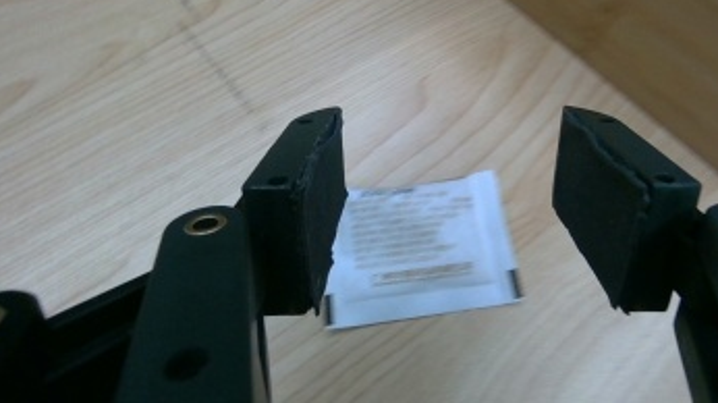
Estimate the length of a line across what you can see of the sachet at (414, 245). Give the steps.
Real size: about 4.5 cm
Edge pixels: (406, 188), (424, 315)
Size in pixels = sqrt((424 - 406)^2 + (315 - 188)^2) = 128 px
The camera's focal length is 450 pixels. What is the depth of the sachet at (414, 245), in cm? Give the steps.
Depth = focal length * real size / size in pixels = 450 * 4.5 / 128 = 15.8 cm
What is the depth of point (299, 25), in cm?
21.2
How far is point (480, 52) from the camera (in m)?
0.215
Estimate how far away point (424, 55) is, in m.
0.211
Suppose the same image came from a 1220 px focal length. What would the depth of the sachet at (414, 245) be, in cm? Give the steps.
Depth = focal length * real size / size in pixels = 1220 * 4.5 / 128 = 42.9 cm
